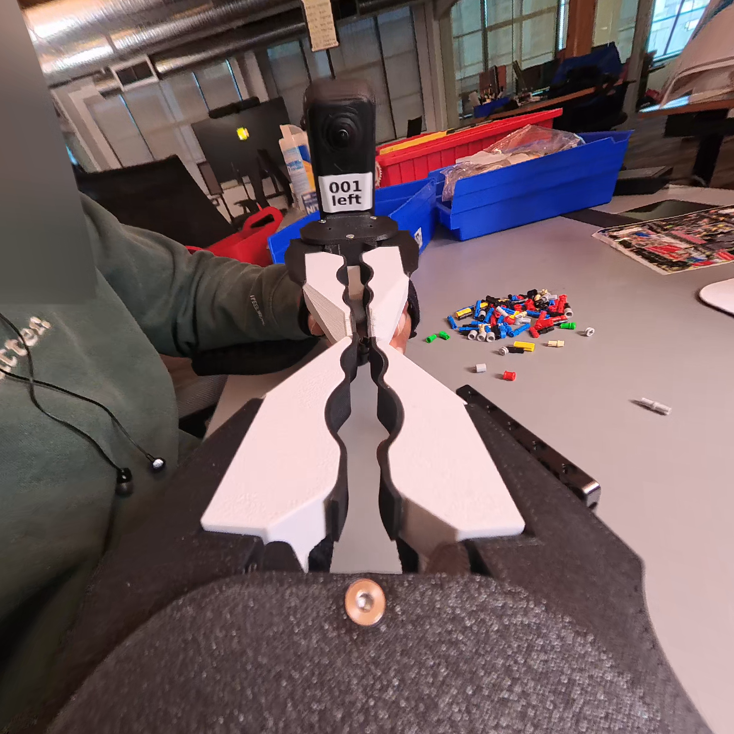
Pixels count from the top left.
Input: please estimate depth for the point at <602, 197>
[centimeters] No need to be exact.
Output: 58cm
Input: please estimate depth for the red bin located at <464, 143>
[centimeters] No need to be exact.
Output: 75cm
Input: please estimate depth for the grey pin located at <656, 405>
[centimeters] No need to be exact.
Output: 22cm
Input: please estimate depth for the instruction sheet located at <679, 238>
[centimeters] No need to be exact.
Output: 41cm
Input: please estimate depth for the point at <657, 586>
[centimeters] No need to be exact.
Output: 15cm
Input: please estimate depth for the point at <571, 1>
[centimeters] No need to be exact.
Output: 330cm
